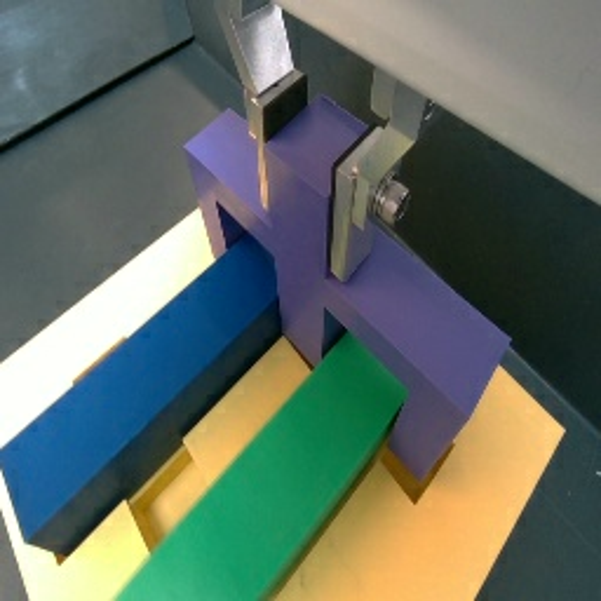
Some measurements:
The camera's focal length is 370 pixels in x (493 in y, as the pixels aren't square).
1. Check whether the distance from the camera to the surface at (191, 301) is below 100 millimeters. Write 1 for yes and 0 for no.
0
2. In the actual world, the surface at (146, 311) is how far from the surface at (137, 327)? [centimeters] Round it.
1 centimeter.
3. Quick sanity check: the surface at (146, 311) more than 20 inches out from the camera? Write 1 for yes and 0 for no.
0
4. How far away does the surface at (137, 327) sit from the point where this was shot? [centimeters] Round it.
22 centimeters.
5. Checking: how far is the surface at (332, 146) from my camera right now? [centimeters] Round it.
13 centimeters.
